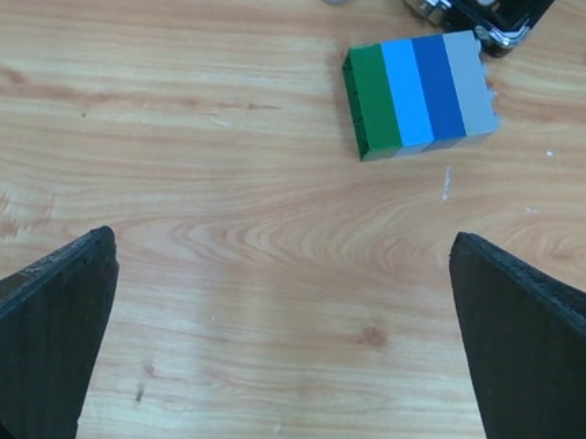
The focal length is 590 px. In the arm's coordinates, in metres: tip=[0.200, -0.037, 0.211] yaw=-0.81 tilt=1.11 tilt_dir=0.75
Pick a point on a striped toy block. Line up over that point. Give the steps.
Striped toy block: pixel (419, 95)
Going straight down, the gripper lands at: (273, 278)
Gap right in the picture ~ 0.083 m
Gap up in the picture ~ 0.105 m
Picture right, in the arm's axes = (cos(yaw), sin(yaw)) = (cos(-0.81), sin(-0.81)) = (0.689, -0.724)
Picture up, in the arm's axes = (-sin(yaw), cos(yaw)) = (0.724, 0.689)
Move = gap right * picture right + gap up * picture up = 0.083 * (0.689, -0.724) + 0.105 * (0.724, 0.689) = (0.133, 0.012) m
Goal = tip + move = (0.200, -0.037) + (0.133, 0.012) = (0.333, -0.025) m
Distance to move = sqrt(0.133**2 + 0.012**2) = 0.134 m
Lined up already (within 0.02 m)? 0.134 >= 0.02, so no
